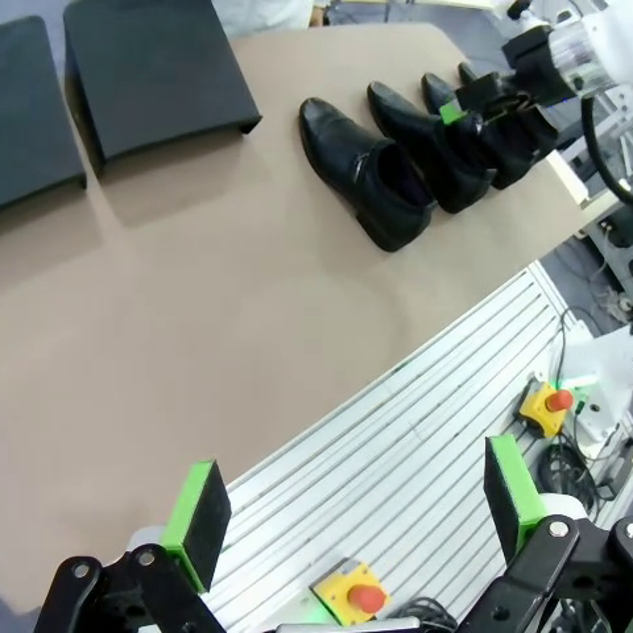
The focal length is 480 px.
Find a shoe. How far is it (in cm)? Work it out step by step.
Pixel: (367, 168)
Edge pixels: (336, 189), (392, 142)
Size in the image = sqrt((392 - 336)^2 + (189 - 142)^2) = 73 px
Physical size: about 9.9 cm
Distance = focal length * physical size / size in the image = 480 * 9.9 / 73 = 65.1 cm
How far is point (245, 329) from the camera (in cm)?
54.2
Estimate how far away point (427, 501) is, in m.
0.718
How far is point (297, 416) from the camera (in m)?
0.534
